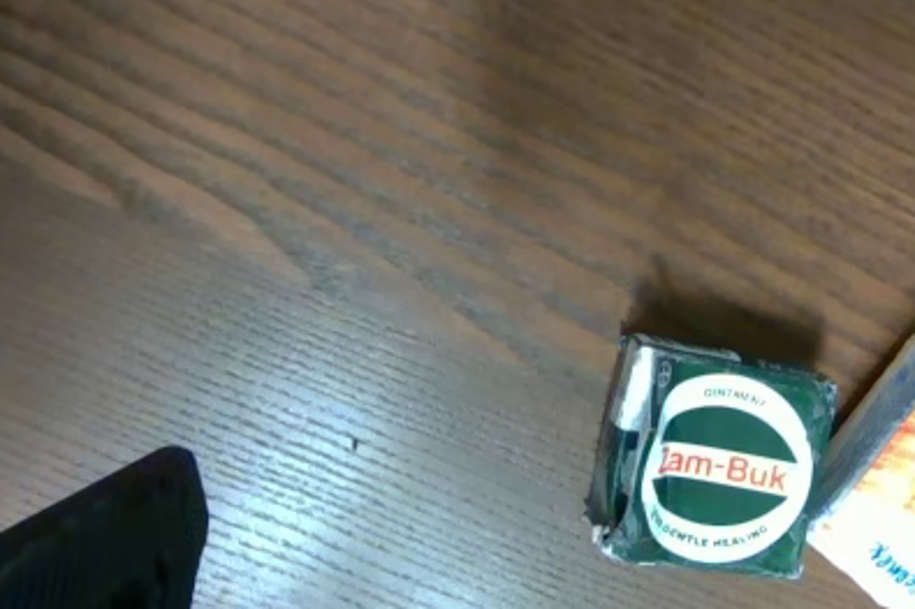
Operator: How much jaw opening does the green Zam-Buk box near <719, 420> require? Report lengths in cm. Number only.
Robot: 6.3
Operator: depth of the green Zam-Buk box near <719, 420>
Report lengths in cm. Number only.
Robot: 21.4
